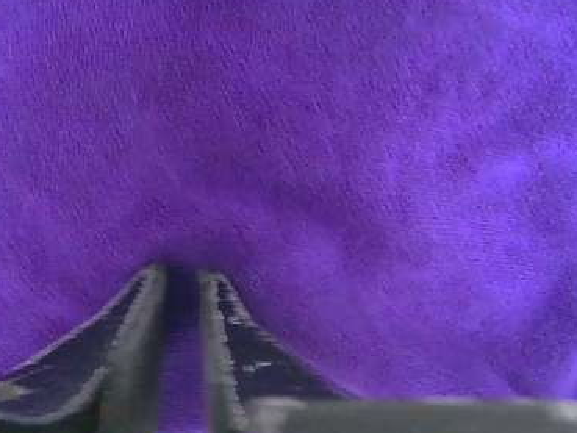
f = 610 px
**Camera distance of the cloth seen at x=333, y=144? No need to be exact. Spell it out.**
fifteen centimetres

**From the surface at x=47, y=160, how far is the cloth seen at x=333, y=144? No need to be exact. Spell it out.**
seven centimetres

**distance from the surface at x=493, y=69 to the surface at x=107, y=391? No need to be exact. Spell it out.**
twelve centimetres

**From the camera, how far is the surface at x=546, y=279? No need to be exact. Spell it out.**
eighteen centimetres

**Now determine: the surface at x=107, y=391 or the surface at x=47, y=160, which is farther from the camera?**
the surface at x=47, y=160

